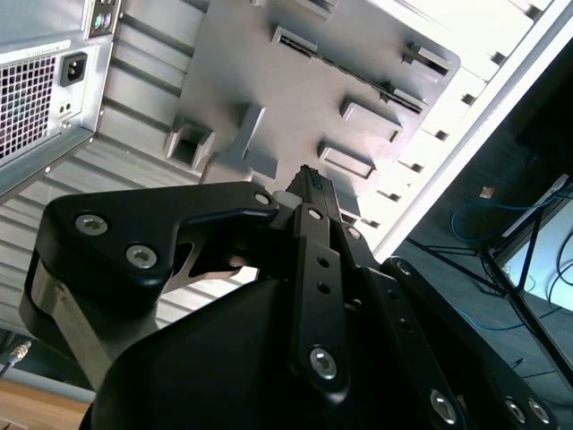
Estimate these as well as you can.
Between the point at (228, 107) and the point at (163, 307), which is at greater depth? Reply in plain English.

Looks like the point at (163, 307).

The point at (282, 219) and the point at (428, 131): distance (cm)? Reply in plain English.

That's roughly 27.7 cm.

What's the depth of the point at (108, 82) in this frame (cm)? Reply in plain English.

Roughly 33.4 cm.

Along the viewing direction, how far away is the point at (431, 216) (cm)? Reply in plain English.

Looks like 133.7 cm.

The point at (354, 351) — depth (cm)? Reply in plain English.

Looks like 8.2 cm.

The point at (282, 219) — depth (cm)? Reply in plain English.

Depth: 12.2 cm.

